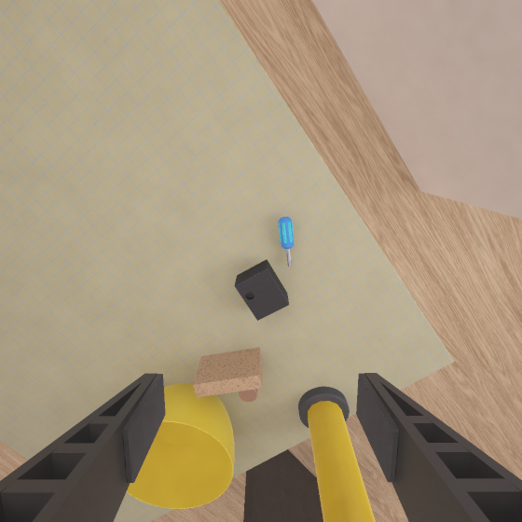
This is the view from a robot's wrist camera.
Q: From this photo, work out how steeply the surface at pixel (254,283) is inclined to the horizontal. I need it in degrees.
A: 0
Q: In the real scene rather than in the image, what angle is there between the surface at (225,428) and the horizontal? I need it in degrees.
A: 83
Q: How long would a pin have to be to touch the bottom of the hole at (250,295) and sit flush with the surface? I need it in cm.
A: 0.6
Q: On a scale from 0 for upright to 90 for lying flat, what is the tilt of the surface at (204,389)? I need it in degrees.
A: 89
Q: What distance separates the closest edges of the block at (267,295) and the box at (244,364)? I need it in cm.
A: 7.6
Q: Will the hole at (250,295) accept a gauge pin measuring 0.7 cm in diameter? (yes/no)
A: yes
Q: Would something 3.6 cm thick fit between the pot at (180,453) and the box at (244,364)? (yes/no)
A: no
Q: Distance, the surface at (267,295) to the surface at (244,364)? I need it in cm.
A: 12.7
